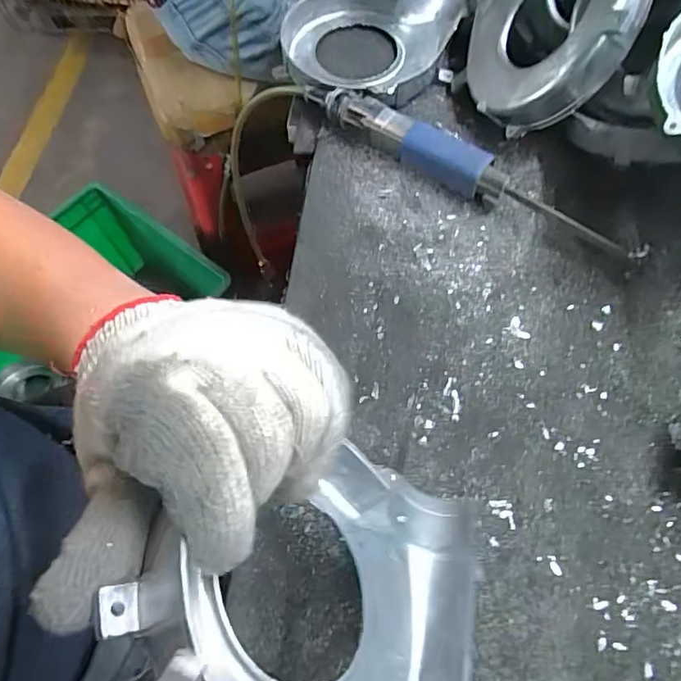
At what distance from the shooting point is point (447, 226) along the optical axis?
42.4 centimetres

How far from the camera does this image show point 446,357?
37.9 cm

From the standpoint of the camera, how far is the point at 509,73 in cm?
43.9

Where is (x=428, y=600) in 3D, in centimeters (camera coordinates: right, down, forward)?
(4.6, 13.6, 27.7)

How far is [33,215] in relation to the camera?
0.337 metres

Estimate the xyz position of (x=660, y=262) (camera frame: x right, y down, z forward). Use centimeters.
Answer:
(24.0, -5.9, 39.8)

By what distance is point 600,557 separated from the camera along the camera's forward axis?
317 millimetres

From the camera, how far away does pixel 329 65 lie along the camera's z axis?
52.3 centimetres

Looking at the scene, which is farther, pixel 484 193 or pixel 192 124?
pixel 192 124

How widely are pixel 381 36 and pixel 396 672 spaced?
535mm

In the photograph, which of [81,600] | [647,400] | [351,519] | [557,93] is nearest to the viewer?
[81,600]

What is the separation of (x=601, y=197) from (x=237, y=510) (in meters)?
0.396

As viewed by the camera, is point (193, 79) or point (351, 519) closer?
point (351, 519)

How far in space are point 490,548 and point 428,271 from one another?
0.200 meters

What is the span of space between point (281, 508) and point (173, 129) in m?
0.701

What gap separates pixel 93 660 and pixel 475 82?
508 millimetres

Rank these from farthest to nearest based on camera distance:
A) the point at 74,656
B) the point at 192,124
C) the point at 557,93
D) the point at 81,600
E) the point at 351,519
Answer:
the point at 192,124 → the point at 557,93 → the point at 74,656 → the point at 351,519 → the point at 81,600

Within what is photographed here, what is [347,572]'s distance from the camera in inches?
12.80

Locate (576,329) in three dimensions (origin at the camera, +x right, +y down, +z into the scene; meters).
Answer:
(0.169, -0.008, 0.381)

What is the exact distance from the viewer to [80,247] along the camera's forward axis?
324mm

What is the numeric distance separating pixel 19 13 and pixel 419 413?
195.2cm

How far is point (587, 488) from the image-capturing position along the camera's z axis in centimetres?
33.4
